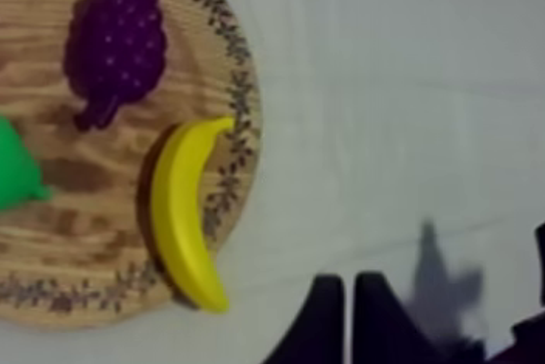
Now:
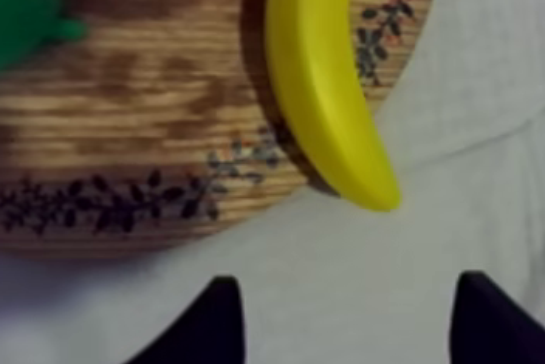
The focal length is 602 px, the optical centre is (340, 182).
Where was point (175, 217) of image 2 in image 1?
[96, 309]
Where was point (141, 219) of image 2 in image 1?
[76, 307]
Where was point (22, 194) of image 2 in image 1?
[8, 283]
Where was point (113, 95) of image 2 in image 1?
[63, 234]
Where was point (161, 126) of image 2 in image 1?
[90, 255]
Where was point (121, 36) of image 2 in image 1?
[69, 201]
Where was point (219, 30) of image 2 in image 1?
[123, 202]
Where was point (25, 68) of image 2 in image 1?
[15, 212]
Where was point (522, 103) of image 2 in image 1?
[316, 256]
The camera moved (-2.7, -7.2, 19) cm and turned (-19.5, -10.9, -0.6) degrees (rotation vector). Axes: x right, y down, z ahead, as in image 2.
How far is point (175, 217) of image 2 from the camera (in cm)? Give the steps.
Match in image 1: (96, 309)
Lens distortion: too large to triangulate
Depth by eye ≈ 26.1 cm
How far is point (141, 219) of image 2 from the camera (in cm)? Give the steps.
Match in image 1: (76, 307)
Lens distortion: too large to triangulate
Depth by eye ≈ 25.5 cm
